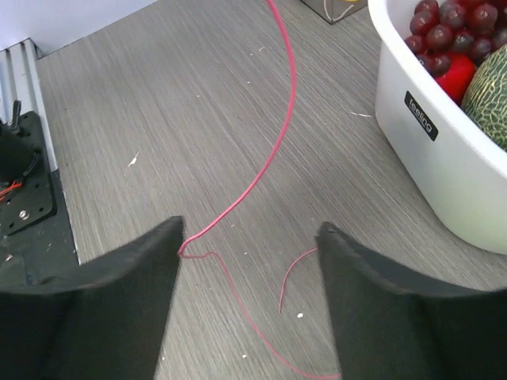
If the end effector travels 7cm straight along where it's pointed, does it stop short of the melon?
yes
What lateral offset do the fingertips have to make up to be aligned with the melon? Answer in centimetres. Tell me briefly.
Best guess: 19.0cm right.
